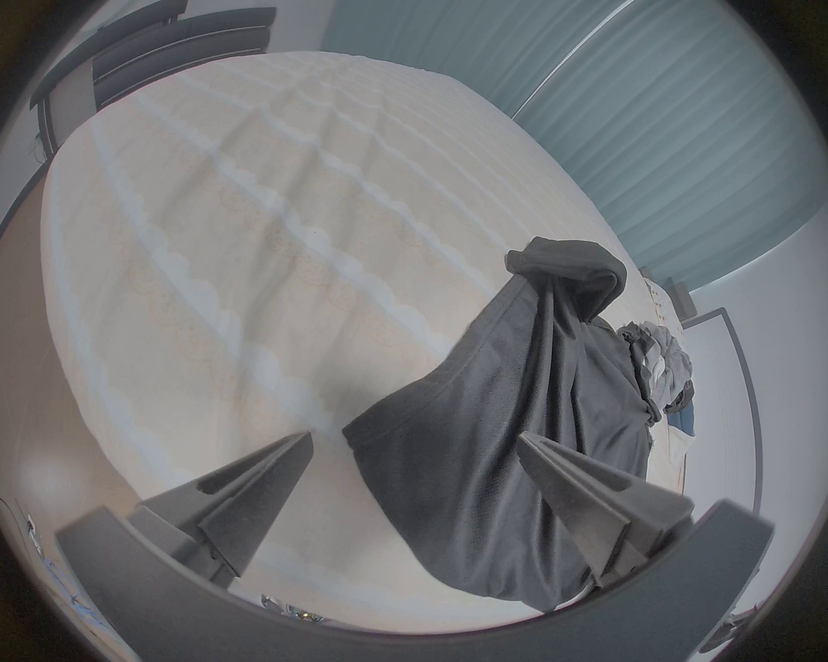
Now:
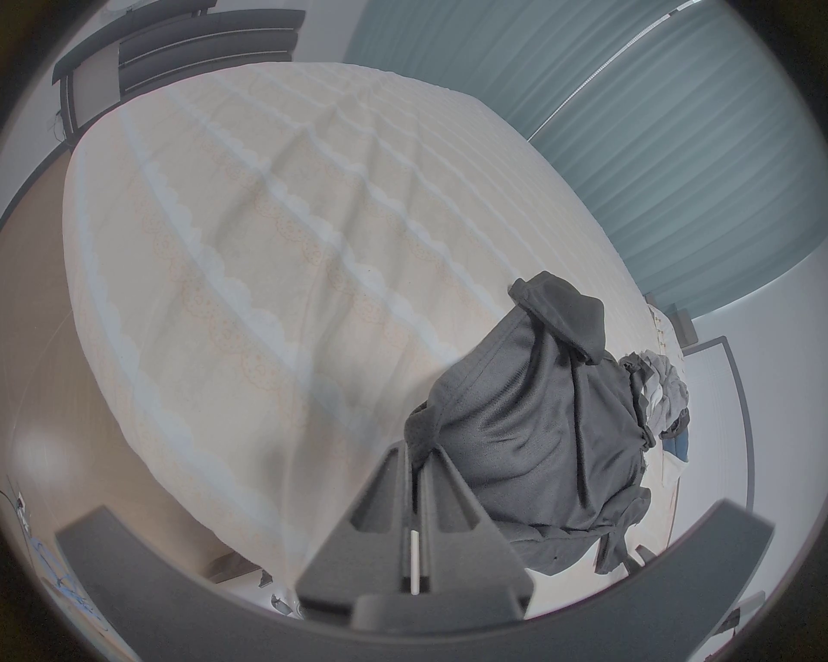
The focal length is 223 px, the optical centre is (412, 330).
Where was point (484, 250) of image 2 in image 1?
[453, 210]
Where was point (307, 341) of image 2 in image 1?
[242, 308]
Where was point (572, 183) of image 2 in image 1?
[559, 159]
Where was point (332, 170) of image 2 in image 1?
[283, 143]
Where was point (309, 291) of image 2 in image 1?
[247, 256]
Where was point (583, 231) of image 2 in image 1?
[571, 202]
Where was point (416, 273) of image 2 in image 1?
[370, 233]
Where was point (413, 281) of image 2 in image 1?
[365, 240]
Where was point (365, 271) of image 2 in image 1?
[309, 232]
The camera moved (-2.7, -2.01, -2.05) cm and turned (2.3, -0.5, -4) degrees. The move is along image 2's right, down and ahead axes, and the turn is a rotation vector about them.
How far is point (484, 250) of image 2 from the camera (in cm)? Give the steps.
In image 1: (453, 210)
Lens distortion: too large to triangulate
Estimated depth ≈ 22.7 cm
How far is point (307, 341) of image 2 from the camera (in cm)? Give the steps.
In image 1: (242, 308)
Lens distortion: too large to triangulate
Estimated depth ≈ 12.0 cm
